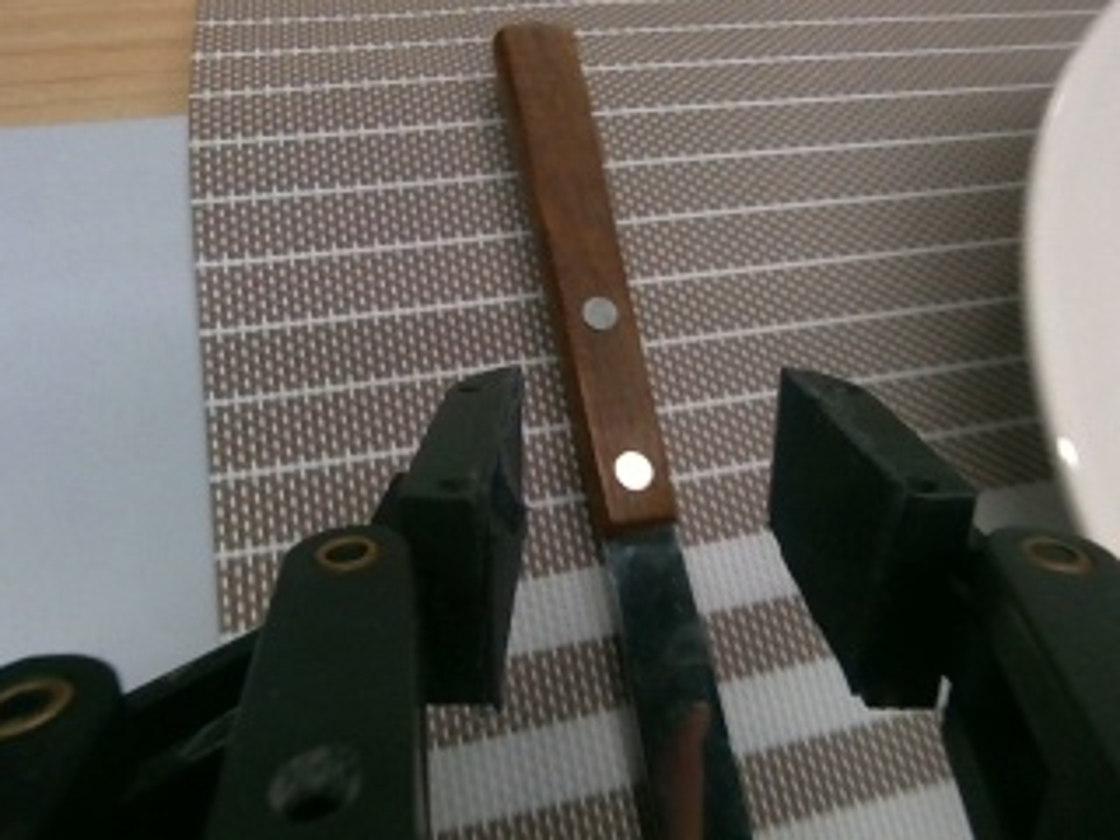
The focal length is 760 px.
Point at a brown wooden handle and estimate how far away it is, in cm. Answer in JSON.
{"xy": [544, 96], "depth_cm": 14.4}
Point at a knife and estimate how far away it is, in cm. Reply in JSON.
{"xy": [572, 176], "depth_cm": 14.0}
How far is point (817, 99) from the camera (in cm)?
16.7
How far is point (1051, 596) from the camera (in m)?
0.064
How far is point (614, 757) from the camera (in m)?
0.120
